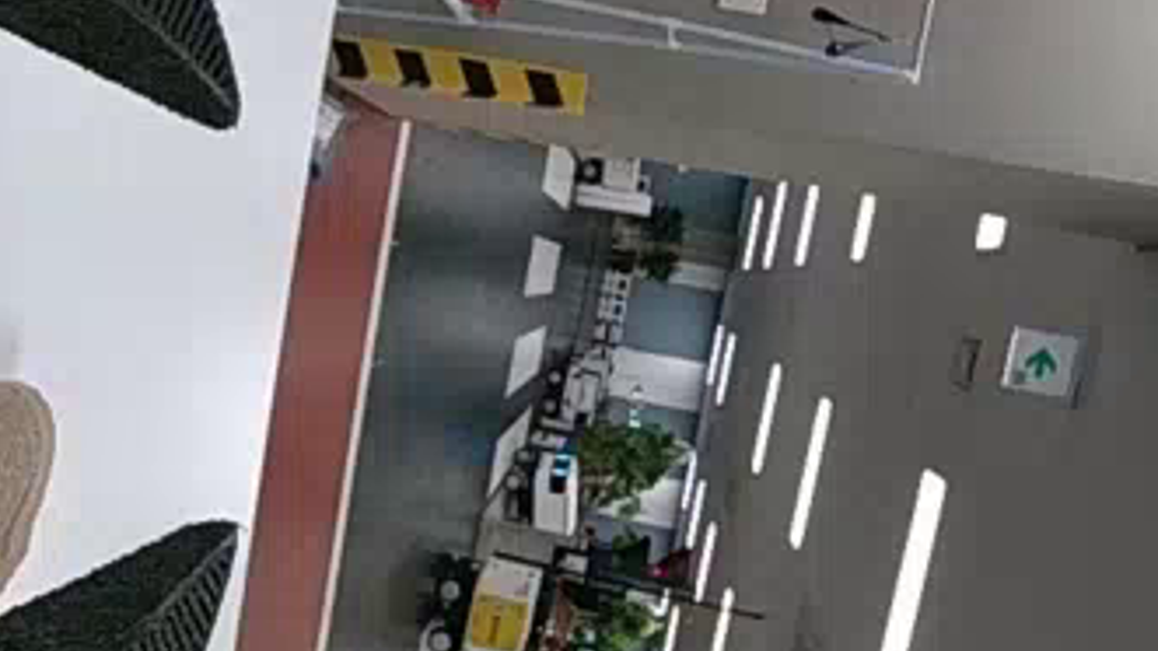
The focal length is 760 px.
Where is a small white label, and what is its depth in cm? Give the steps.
Pixel: (1044, 351)
Endpoints: (1036, 394), (1047, 332)
Size in pixels = √((1047 - 1036)² + (394 - 332)²) = 63 px
Physical size ≈ 23.0 cm
Distance from the camera = focal length · physical size / size in pixels = 760 · 23.0 / 63 = 277.5 cm
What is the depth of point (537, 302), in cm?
741.9
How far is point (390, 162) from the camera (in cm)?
300.8
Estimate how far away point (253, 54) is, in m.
0.45
